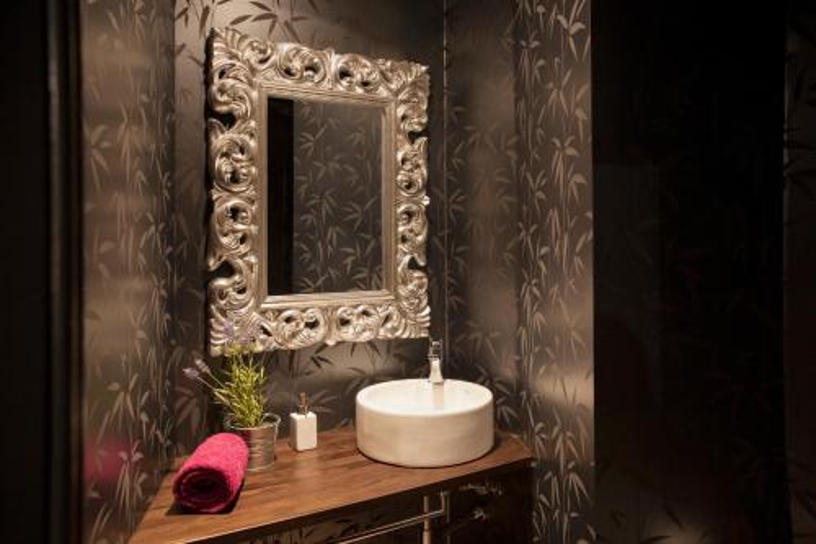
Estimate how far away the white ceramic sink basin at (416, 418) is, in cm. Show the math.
Edges: (355, 423), (494, 423)
True size ≈ 34.7 cm
Size in pixels = 494 - 355 = 139 px
Focal length ≈ 570 px
Distance from the camera = focal length · true size / size in pixels = 570 · 34.7 / 139 = 142.3 cm
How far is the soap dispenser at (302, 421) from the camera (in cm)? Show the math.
Edges: (302, 392), (305, 451)
True size ≈ 16.4 cm
Size in pixels = √((305 - 302)² + (451 - 392)²) = 59 px
Distance from the camera = focal length · true size / size in pixels = 570 · 16.4 / 59 = 158.4 cm
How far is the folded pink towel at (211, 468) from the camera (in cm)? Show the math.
Edges: (215, 433), (215, 513)
True size ≈ 17.0 cm
Size in pixels = 513 - 433 = 80 px
Distance from the camera = focal length · true size / size in pixels = 570 · 17.0 / 80 = 121.1 cm
